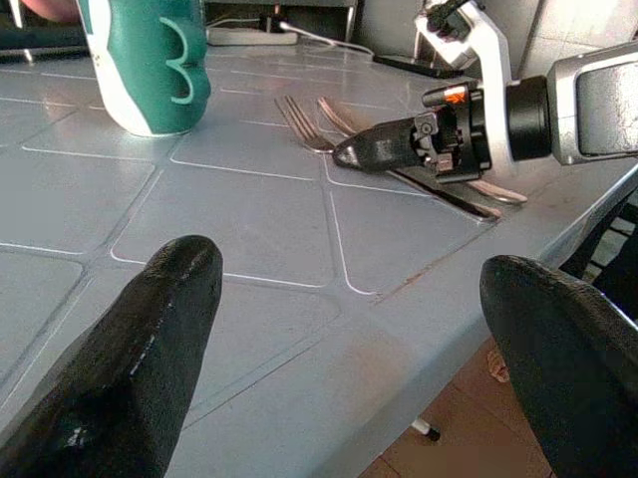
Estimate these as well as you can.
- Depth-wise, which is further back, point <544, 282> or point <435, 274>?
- Point <435, 274> sits farther back.
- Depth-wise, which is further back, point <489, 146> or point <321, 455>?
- Point <489, 146> sits farther back.
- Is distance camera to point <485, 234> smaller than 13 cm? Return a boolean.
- False
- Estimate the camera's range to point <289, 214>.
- Looks like 22.2 cm.
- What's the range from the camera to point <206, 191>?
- 23.7 cm, roughly.
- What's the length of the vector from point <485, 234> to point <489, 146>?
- Just about 5.0 cm.
